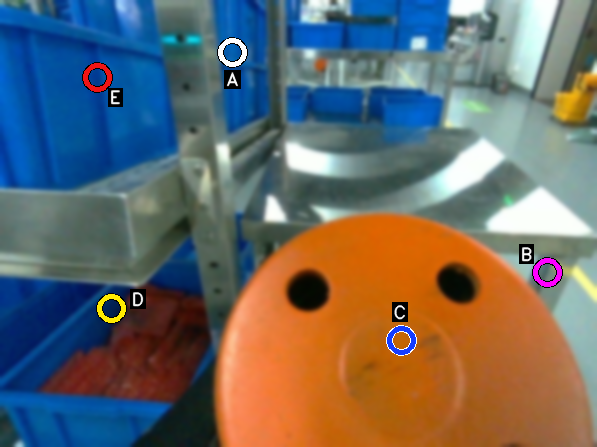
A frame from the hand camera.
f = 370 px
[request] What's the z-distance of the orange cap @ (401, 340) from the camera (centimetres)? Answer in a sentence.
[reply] Seen from the camera, the orange cap @ (401, 340) lies at a depth of 7.4 cm.
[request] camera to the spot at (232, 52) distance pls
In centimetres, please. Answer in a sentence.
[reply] From where the picture was taken, the spot at (232, 52) is about 83.4 cm away.
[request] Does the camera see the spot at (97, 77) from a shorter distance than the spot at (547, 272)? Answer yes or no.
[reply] yes
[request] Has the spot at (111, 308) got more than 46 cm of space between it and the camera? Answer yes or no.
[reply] yes
